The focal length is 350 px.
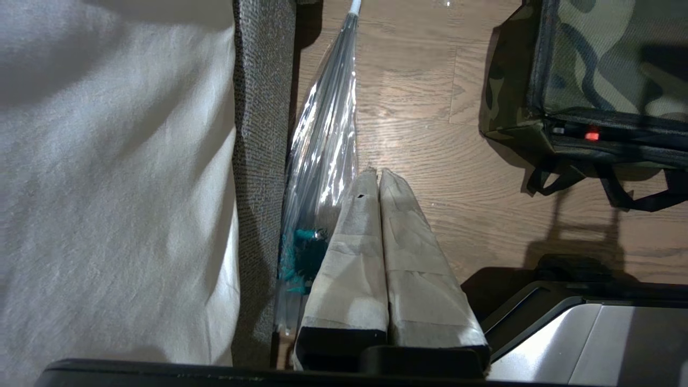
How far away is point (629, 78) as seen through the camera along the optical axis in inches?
16.66

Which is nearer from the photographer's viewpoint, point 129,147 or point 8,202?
point 8,202

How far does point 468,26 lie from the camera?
0.587m

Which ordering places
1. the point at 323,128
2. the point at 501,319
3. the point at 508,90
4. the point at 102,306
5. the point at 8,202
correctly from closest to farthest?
1. the point at 8,202
2. the point at 102,306
3. the point at 501,319
4. the point at 508,90
5. the point at 323,128

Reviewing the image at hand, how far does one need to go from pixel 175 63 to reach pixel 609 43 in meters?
0.489

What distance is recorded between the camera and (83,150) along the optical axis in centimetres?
13.4

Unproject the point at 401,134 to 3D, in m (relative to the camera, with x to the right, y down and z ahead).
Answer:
(0.098, -0.115, 0.612)

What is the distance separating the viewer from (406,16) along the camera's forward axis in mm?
591

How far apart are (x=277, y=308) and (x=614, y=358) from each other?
42.5cm

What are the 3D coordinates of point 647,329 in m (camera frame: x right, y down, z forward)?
(0.311, 0.133, 0.355)

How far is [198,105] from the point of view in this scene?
0.702ft

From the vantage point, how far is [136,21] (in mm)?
159

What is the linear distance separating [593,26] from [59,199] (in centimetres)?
54.2

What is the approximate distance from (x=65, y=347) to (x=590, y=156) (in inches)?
22.19

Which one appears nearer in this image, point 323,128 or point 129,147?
point 129,147

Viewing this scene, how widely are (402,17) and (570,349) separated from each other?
54.0 centimetres

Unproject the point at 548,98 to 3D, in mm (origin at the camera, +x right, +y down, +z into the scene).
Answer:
(248, -124, 423)

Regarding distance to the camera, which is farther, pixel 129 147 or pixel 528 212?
pixel 528 212

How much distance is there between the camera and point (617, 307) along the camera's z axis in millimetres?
353

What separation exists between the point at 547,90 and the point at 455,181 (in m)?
0.225

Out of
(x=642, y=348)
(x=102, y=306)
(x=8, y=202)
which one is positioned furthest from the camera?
(x=642, y=348)

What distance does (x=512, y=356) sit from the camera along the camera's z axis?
370mm

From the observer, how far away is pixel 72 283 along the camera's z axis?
0.432 ft
